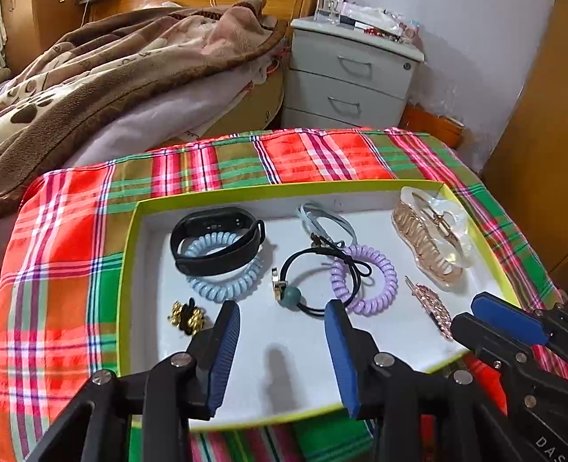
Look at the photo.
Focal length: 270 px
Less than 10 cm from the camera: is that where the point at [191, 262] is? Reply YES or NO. NO
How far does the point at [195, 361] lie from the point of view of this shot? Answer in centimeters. 8 cm
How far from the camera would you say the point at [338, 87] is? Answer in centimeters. 74 cm
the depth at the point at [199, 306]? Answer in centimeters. 16 cm
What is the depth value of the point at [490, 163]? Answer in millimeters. 1068 mm
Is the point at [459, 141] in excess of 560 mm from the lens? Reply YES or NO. YES
